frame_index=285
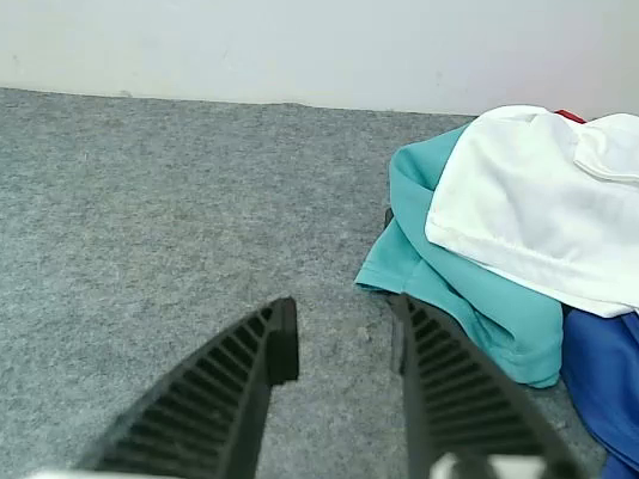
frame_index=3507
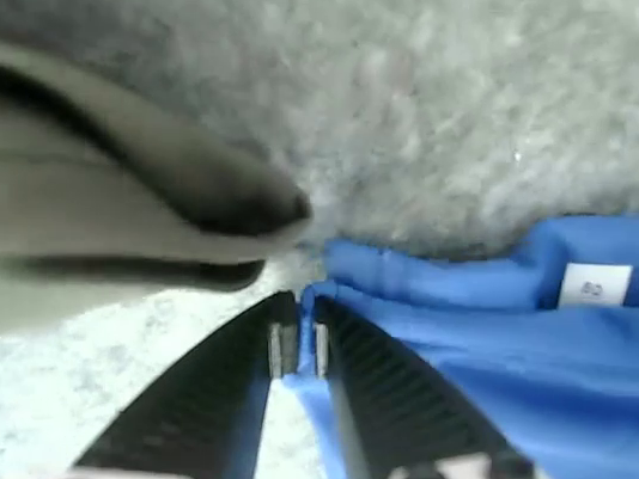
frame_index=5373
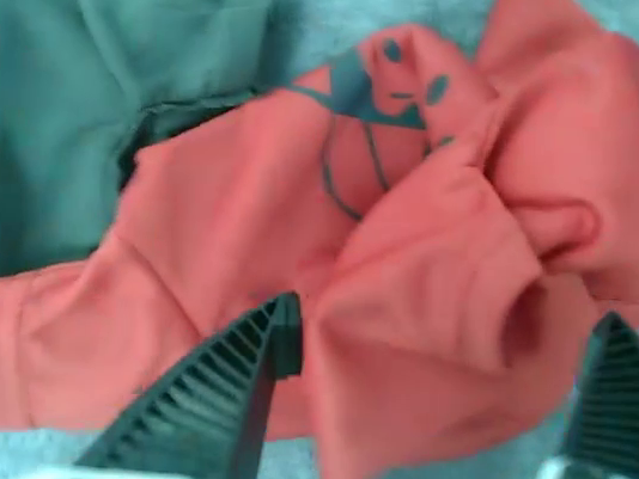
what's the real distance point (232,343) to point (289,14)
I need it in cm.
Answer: ~13.8cm
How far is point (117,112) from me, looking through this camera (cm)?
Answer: ~16.1cm
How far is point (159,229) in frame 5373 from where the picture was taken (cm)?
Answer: ~15.2cm
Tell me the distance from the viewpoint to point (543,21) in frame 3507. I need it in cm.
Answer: ~9.6cm
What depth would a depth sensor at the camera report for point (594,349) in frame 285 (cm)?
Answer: ~32.1cm
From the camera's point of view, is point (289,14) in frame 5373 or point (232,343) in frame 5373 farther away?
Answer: Point (289,14) in frame 5373
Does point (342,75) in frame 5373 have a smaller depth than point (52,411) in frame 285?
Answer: Yep
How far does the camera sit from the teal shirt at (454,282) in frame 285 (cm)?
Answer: ~37.2cm
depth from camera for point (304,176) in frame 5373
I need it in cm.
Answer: ~17.2cm
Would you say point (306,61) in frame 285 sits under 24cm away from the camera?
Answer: Nope
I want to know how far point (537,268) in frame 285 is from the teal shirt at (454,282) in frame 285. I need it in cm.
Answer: ~5.5cm
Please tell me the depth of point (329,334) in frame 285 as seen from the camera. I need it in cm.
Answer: ~35.4cm
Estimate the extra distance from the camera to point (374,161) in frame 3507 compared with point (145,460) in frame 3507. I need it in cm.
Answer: ~2.9cm
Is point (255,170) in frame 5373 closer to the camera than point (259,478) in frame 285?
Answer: Yep
